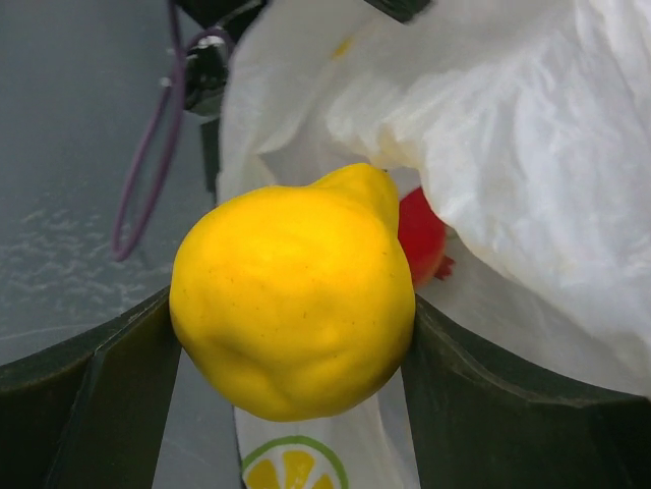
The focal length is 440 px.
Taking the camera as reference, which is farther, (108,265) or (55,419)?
(108,265)

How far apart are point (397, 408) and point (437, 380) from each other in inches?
7.58

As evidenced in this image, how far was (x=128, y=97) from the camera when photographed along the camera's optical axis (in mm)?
415

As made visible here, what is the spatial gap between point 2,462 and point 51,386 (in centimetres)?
1.2

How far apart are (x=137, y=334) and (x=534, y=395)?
85mm

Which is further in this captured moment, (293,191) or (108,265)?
(108,265)

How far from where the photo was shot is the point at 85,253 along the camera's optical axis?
383 millimetres

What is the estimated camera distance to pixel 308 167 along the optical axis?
0.687ft

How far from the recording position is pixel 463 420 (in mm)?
85

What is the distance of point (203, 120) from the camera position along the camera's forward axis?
38.0cm

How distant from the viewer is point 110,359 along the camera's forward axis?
0.09 metres

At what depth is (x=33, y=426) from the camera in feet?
0.21

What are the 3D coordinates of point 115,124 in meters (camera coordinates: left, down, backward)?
(0.201, -0.114, -0.412)

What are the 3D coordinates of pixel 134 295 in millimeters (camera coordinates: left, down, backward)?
(157, 42, -357)

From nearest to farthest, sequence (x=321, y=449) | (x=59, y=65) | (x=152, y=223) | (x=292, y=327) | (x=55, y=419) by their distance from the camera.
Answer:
(x=55, y=419), (x=292, y=327), (x=321, y=449), (x=152, y=223), (x=59, y=65)

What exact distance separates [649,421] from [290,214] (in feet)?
0.27

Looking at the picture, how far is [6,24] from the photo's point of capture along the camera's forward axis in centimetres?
50.9

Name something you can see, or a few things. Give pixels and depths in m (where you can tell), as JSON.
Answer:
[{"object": "lemon slice", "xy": [291, 464], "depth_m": 0.286}, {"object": "red fruit", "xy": [422, 236]}]
